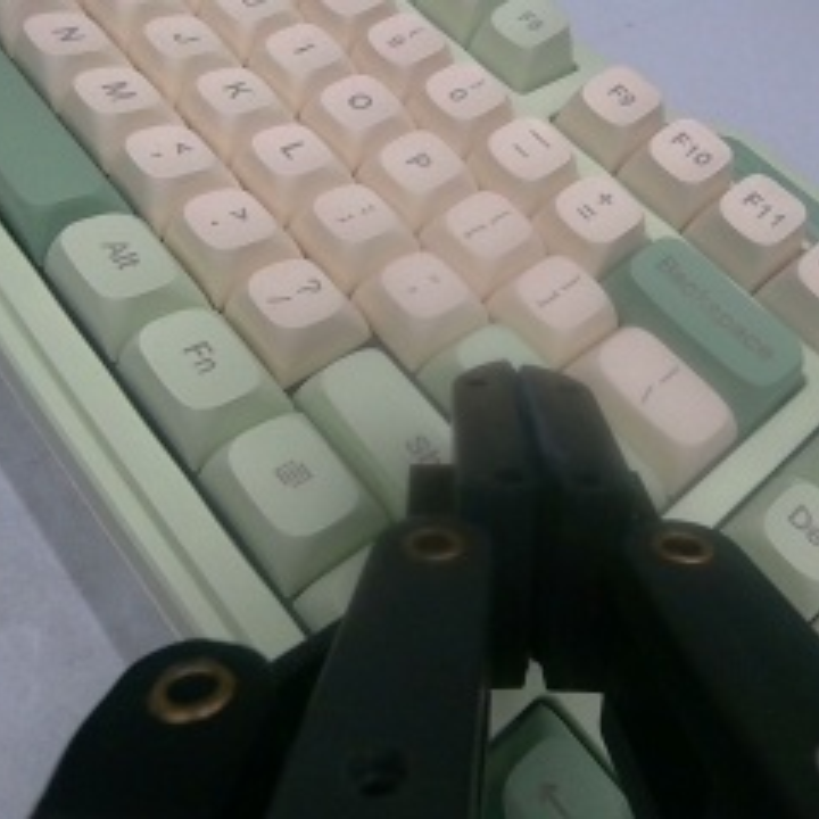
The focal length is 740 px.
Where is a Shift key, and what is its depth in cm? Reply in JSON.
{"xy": [673, 291], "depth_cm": 12.9}
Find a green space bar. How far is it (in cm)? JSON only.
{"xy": [46, 185], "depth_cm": 12.0}
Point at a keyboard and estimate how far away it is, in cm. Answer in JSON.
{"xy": [274, 206], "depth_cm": 13.0}
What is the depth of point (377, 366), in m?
0.111
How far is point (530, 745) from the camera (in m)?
0.080
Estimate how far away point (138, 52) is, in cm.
14.3
